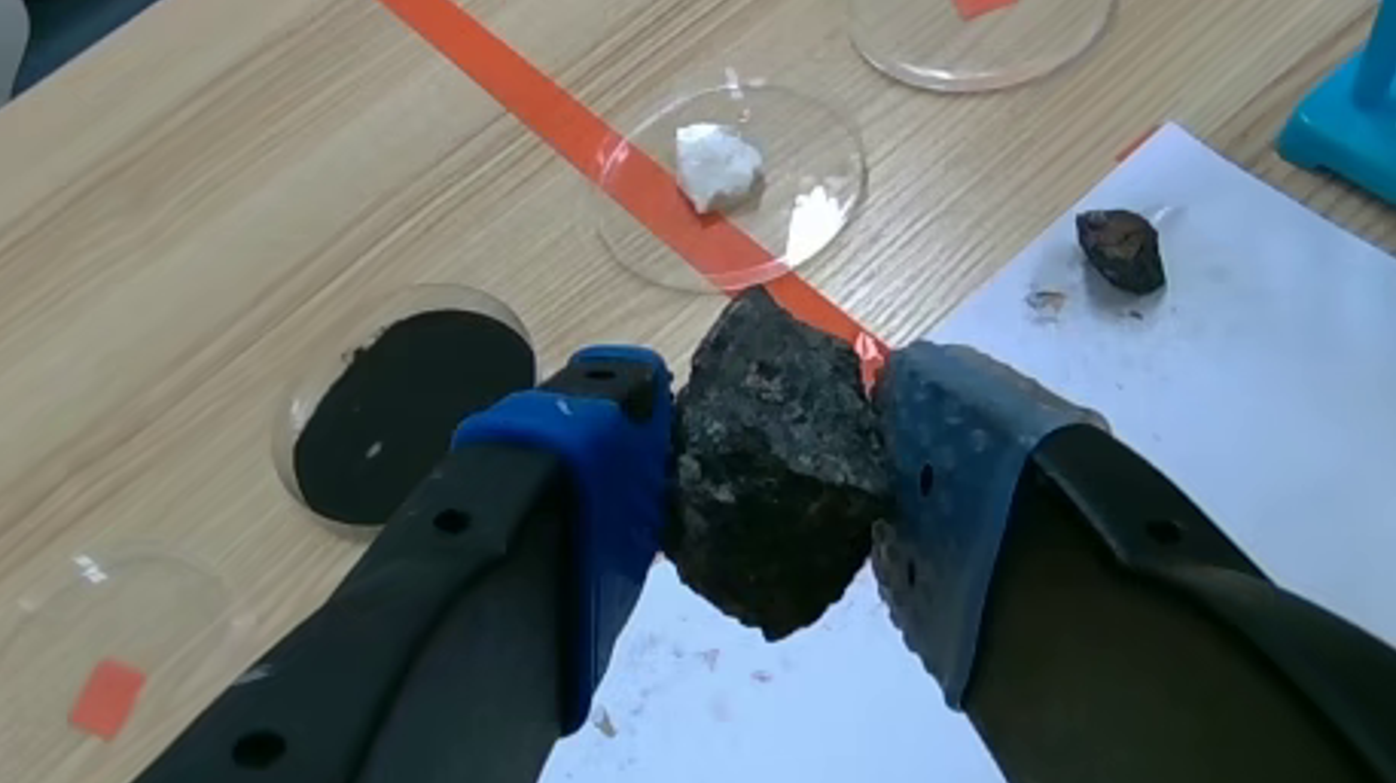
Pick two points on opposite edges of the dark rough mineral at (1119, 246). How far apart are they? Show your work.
True size: about 2.2 cm
Opposite edges: (1112, 212), (1129, 289)
Size in pixels = sqrt((1129 - 1112)^2 + (289 - 212)^2) = 79 px
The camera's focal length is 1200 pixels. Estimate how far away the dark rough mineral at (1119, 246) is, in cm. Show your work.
Distance = focal length * true size / size in pixels = 1200 * 2.2 / 79 = 33.4 cm
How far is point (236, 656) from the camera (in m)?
0.354
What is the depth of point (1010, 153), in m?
0.384
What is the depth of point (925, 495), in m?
0.121
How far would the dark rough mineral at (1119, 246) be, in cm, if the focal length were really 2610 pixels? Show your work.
Distance = focal length * true size / size in pixels = 2610 * 2.2 / 79 = 72.7 cm
